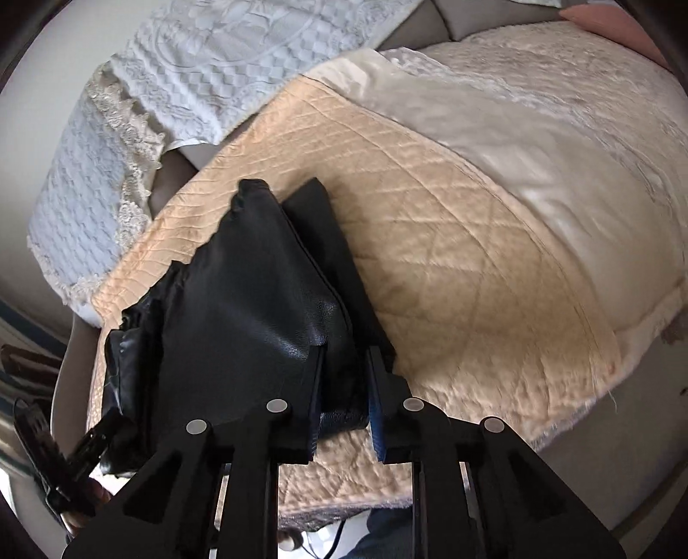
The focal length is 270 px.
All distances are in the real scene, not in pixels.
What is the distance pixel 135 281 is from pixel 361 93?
25.26 inches

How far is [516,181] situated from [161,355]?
33.2 centimetres

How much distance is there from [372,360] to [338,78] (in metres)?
0.434

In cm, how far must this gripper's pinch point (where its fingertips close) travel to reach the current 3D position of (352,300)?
3.1

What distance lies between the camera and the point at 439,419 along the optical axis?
6.6 cm

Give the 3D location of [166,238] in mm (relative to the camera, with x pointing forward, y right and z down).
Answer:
(488, -394, -111)

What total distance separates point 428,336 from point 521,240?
7.0cm

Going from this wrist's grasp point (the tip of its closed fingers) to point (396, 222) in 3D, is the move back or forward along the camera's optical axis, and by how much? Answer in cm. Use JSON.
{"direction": "forward", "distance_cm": 3.2}

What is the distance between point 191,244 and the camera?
417 mm

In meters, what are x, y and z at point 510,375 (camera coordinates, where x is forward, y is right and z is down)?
(0.093, 0.072, 0.038)

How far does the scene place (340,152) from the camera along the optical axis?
25.2 centimetres

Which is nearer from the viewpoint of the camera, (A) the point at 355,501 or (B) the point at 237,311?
(A) the point at 355,501

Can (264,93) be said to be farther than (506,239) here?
Yes

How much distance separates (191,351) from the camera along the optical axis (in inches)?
6.92

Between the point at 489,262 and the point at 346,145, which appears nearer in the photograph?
the point at 489,262

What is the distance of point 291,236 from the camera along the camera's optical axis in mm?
155

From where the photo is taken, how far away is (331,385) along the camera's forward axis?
10.4 centimetres

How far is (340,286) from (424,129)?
0.571 ft

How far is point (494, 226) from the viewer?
12.3cm

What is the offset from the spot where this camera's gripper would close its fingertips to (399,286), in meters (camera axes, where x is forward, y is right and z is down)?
(0.010, 0.029, -0.038)

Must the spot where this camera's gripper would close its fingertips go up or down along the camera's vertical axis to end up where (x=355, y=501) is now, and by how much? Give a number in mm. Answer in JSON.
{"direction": "down", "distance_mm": 69}

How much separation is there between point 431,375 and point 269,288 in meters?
0.096

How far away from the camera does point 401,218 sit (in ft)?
0.528

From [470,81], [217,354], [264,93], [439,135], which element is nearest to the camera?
[217,354]

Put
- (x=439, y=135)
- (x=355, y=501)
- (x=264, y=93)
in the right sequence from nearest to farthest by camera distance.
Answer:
(x=355, y=501)
(x=439, y=135)
(x=264, y=93)

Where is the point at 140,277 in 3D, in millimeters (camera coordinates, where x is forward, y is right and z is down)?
(488, -475, -24)

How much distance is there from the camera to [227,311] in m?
0.163
